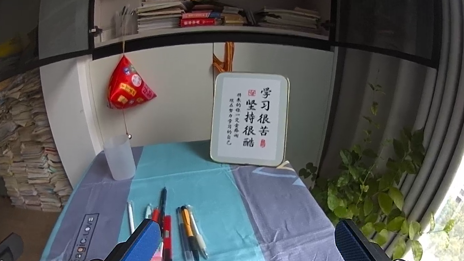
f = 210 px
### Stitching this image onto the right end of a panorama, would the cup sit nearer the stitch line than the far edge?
yes

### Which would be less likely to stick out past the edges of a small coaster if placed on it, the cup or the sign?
the cup

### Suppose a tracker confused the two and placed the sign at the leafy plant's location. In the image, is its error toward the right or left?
right

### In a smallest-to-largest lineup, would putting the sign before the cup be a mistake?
yes

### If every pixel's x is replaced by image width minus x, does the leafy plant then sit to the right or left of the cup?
left

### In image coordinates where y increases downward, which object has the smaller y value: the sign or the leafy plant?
the sign

